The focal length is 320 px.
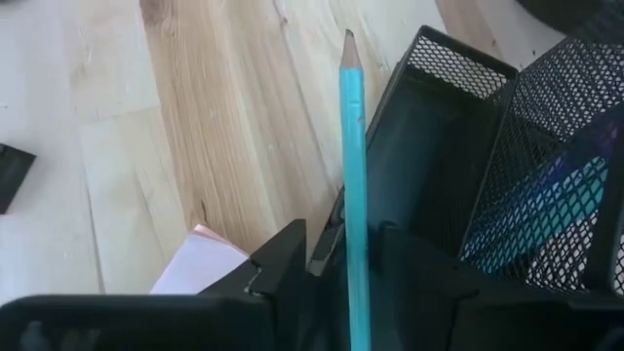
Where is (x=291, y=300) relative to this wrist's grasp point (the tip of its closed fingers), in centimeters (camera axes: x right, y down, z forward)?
(-1.6, 1.1, -3.5)

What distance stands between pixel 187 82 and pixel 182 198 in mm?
65

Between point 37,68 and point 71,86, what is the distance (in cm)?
2.1

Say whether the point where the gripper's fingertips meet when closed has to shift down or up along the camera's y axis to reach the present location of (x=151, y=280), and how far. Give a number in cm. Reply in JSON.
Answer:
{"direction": "down", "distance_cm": 3.2}

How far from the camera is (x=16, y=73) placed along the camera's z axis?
0.168 metres

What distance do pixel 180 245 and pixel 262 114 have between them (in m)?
0.081

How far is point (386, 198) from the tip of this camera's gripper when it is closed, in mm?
68

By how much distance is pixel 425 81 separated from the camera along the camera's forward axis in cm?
18.1

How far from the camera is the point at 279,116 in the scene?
17.5cm

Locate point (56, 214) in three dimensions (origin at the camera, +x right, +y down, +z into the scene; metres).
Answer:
(-0.129, 0.018, 0.156)

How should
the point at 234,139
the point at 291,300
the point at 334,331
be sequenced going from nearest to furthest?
the point at 291,300
the point at 334,331
the point at 234,139

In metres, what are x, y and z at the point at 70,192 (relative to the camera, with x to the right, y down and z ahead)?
(-0.123, 0.007, 0.159)

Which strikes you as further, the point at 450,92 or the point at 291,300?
the point at 450,92

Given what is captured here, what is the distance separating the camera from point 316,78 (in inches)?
7.14

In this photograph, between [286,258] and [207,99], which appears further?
[207,99]

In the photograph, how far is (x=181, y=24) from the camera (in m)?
0.181

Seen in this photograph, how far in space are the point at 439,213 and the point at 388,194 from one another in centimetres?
2.7

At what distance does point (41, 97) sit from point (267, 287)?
0.184 metres

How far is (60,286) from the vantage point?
5.92 inches

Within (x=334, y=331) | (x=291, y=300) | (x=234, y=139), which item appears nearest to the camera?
(x=291, y=300)

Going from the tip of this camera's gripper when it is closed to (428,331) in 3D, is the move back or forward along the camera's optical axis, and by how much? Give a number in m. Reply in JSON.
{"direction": "back", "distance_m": 0.039}

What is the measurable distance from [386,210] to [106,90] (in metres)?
0.165

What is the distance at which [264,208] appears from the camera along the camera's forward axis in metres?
0.165

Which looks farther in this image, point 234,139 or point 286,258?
point 234,139

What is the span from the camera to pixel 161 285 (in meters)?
0.144

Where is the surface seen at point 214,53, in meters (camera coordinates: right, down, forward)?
(-0.057, -0.071, 0.179)

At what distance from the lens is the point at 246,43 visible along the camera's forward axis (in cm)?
18.2
